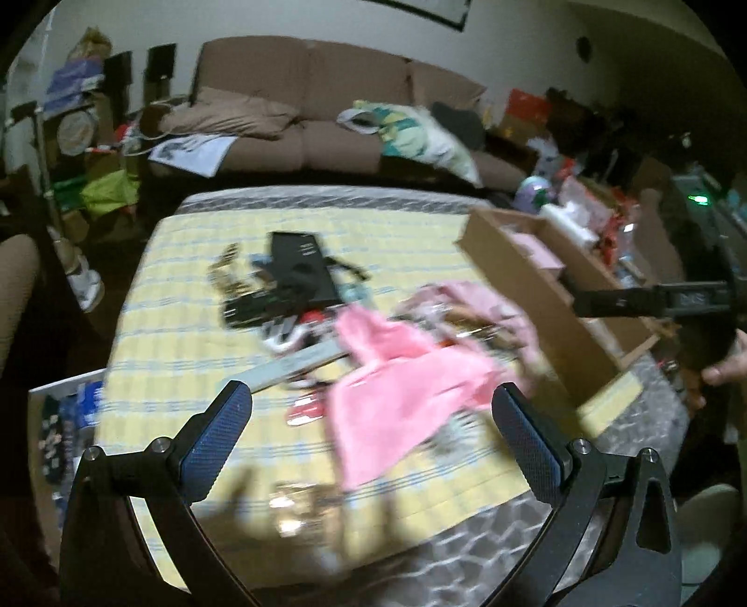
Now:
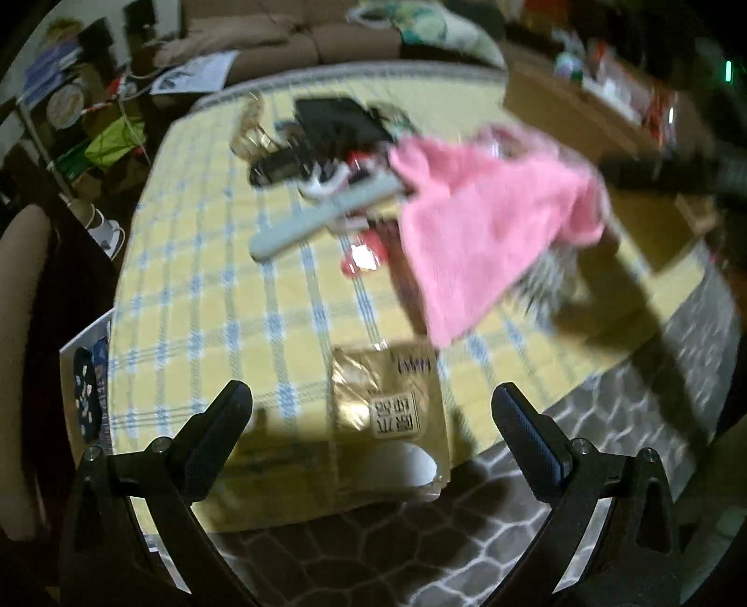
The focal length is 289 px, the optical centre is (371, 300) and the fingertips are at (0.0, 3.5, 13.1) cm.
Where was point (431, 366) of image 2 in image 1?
[340, 504]
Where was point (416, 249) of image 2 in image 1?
[340, 418]
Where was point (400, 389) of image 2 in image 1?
[318, 516]
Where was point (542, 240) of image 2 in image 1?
[440, 420]
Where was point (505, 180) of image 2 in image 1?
[416, 373]
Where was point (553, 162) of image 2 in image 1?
[462, 354]
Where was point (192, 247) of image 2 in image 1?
[170, 371]
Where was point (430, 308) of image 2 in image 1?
[346, 463]
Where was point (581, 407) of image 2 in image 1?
[473, 532]
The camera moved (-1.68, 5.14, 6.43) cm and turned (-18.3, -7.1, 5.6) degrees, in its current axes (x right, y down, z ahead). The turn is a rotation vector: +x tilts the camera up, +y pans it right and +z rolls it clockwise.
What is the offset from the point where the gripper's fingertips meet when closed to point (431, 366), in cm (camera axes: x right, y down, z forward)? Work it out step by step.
In image 1: (340, 504)
Lens distortion: too large to triangulate
Depth ≈ 13.9 cm
Right of the camera ≈ 3.0 cm
Down from the camera ≈ 3.3 cm
From the fingertips = (right, down, depth) - fingertips = (3.0, 3.3, 13.9) - (0.0, 3.5, 13.1) = (3.0, -0.2, 0.8) cm
If I closed now, would that point be between the fingertips? maybe
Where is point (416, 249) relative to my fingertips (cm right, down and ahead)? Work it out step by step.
In image 1: (340, 418)
Lens distortion: too large to triangulate
Depth ≈ 15.5 cm
Right of the camera = (x - centre x) · depth / focal length = (416 - 371) · 15.5 / 289 = 2.4 cm
Down from the camera = (y - centre y) · depth / focal length = (249 - 300) · 15.5 / 289 = -2.7 cm
From the fingertips = (right, down, depth) - fingertips = (2.4, -2.7, 15.5) - (0.0, 3.5, 13.1) = (2.4, -6.2, 2.4) cm
If I closed now, would that point be between the fingertips? no
